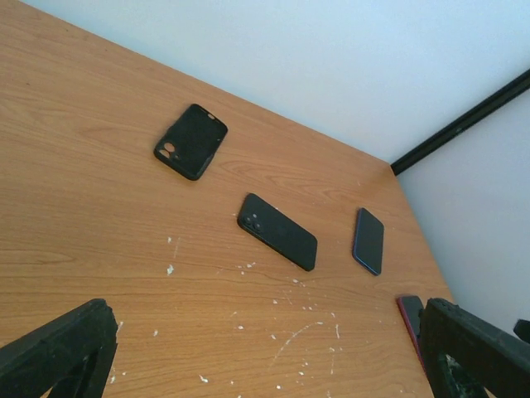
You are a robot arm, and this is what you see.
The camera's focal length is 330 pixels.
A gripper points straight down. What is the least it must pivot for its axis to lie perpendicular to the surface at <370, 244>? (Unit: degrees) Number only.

0

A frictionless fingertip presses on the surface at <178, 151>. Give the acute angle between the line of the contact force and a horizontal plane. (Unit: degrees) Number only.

89

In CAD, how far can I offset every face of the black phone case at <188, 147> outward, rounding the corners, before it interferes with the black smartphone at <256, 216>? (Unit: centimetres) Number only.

7

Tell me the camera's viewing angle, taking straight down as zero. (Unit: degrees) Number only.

50

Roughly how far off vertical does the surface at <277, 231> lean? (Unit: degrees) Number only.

90

